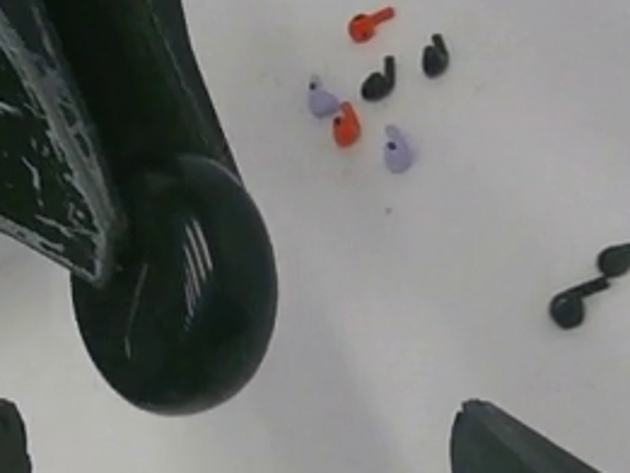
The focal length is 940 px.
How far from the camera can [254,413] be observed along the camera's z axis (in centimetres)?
43.1

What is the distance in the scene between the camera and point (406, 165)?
0.495 m

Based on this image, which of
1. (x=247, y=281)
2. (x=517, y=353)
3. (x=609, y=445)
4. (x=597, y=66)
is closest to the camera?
(x=247, y=281)

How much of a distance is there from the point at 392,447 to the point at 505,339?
72 mm

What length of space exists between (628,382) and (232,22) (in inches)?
13.14

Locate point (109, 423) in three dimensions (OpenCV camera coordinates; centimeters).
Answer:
(-9.9, 9.0, 44.4)

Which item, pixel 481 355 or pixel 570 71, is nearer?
pixel 481 355

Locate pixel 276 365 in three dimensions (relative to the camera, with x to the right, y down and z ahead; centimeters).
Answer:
(-1.9, 6.2, 44.3)

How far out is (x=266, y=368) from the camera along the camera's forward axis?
444mm

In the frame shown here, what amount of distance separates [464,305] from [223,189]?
295 mm

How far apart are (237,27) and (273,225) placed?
0.162m

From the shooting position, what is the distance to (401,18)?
565 millimetres

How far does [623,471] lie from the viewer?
0.379 metres

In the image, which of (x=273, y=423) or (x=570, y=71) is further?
(x=570, y=71)

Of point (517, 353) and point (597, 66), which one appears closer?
point (517, 353)

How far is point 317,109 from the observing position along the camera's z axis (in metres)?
0.531

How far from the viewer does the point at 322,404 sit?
0.426m

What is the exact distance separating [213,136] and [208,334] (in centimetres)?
4.7

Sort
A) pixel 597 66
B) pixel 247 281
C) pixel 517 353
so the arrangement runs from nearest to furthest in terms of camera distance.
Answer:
pixel 247 281 < pixel 517 353 < pixel 597 66

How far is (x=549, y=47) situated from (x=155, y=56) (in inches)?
14.94

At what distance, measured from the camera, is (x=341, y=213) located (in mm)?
489

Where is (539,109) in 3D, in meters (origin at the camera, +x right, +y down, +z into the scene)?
(0.115, -0.065, 0.501)

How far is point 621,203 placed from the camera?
0.456 meters
